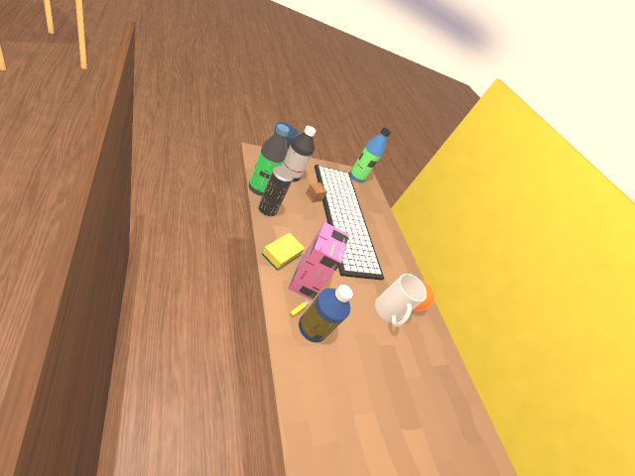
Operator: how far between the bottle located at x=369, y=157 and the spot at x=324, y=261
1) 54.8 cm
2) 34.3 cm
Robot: 1) 54.8 cm
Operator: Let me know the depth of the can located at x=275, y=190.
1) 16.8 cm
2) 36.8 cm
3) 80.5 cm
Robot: 3) 80.5 cm
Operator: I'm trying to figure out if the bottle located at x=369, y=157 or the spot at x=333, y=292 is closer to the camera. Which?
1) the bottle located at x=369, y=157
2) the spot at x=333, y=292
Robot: 2) the spot at x=333, y=292
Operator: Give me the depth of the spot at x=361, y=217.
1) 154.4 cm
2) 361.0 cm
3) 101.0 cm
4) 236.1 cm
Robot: 3) 101.0 cm
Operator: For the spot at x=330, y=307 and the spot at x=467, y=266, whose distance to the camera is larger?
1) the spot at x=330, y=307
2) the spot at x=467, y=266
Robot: 2) the spot at x=467, y=266
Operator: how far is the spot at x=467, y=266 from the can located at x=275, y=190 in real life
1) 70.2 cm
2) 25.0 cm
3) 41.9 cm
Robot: 1) 70.2 cm
